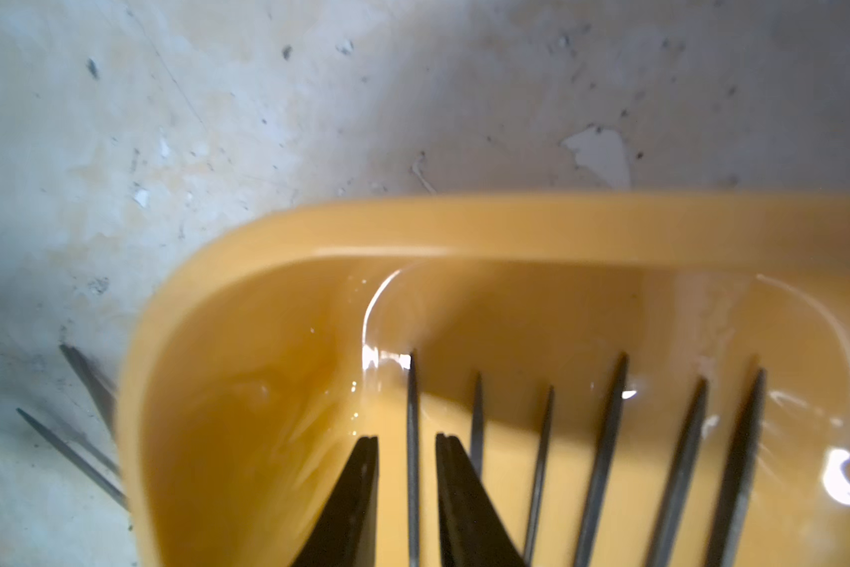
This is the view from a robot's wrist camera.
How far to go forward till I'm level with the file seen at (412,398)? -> Roughly 1.9 cm
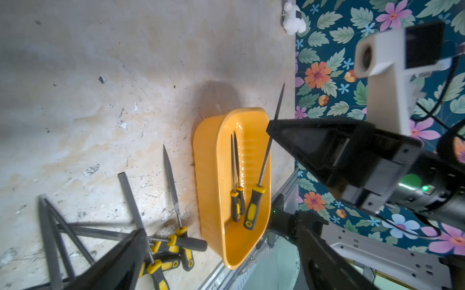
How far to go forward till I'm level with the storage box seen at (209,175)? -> Roughly 12.7 cm
